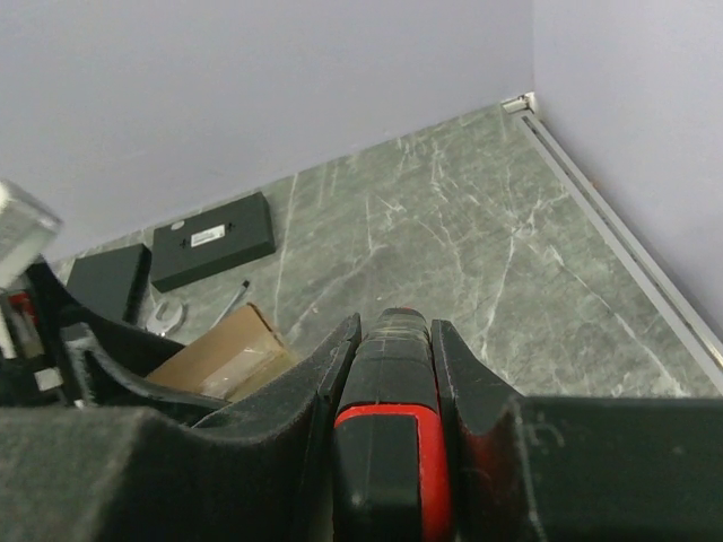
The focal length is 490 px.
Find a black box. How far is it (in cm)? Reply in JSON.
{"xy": [218, 239], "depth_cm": 64.0}
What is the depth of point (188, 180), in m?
0.692
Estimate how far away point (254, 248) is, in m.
0.626
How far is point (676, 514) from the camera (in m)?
0.029
